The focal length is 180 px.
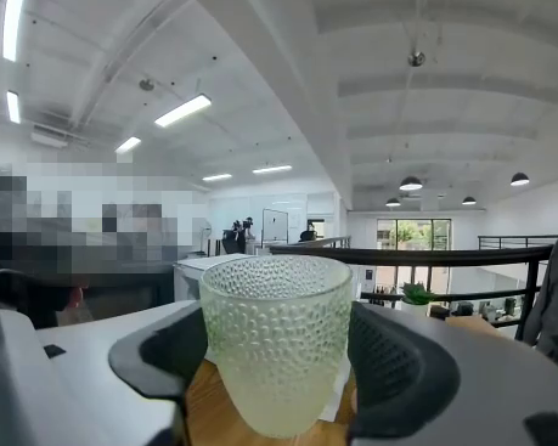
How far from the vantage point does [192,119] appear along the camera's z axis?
4003mm

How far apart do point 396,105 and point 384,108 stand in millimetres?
286

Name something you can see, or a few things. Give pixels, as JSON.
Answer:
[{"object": "pale green dimpled glass cup", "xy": [276, 343]}]

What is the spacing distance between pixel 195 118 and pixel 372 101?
13.748 feet

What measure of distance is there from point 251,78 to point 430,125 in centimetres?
454.8

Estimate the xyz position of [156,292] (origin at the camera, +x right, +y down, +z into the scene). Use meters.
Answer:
(-0.312, 0.181, 0.405)

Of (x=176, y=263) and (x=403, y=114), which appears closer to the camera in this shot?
(x=176, y=263)

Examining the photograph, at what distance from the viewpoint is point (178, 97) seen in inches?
120.28

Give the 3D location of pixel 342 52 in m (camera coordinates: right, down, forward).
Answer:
(1.048, -2.755, 2.220)

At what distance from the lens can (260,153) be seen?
6.074m

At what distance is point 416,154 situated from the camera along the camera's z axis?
16.054ft

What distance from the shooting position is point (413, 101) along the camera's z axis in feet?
9.709

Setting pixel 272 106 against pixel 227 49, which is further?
pixel 272 106

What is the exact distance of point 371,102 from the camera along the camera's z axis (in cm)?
325.1

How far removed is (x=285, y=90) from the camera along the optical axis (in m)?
1.275

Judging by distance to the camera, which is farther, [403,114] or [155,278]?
[403,114]

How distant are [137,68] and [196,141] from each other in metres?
3.039

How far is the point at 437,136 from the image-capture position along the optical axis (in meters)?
3.789
